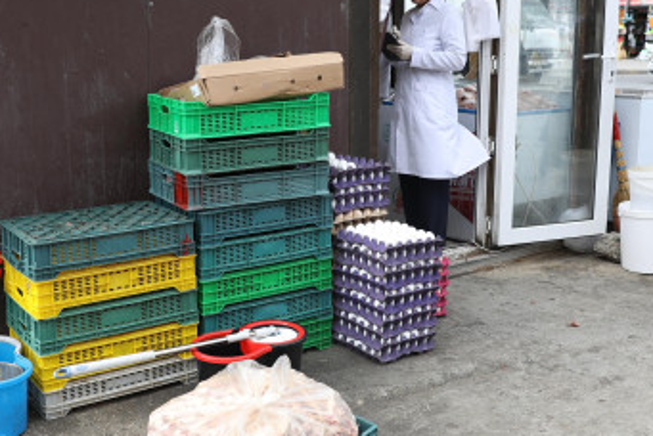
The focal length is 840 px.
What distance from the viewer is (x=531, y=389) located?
4.02 metres

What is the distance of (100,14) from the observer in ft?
13.1

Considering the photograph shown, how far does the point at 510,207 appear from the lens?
231 inches

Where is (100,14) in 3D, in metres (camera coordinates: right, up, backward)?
(-1.10, 0.99, -3.99)

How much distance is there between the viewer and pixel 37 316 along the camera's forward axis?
3.42 m

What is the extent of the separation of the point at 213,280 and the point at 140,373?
1.76ft

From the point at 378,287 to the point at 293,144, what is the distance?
820 mm

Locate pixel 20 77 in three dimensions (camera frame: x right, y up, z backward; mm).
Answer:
(-1437, 659, -3834)

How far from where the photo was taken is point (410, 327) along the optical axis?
4.31m

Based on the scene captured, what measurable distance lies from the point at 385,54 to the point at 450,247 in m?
1.54

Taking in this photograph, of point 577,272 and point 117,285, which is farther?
point 577,272

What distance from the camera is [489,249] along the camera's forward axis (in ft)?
20.0

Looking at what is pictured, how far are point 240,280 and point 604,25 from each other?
351 cm

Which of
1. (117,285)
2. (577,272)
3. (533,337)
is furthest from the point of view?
(577,272)

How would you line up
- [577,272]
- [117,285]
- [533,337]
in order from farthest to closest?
1. [577,272]
2. [533,337]
3. [117,285]

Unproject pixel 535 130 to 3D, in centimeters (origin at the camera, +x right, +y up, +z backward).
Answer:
(150, 63, -610)

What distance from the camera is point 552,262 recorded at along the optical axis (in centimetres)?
610

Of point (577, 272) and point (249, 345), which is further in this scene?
point (577, 272)

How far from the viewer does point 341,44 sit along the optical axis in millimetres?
4909

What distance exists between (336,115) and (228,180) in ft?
4.09

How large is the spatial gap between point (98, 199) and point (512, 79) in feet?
9.77

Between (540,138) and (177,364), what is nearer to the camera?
(177,364)

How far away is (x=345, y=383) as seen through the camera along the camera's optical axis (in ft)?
13.3
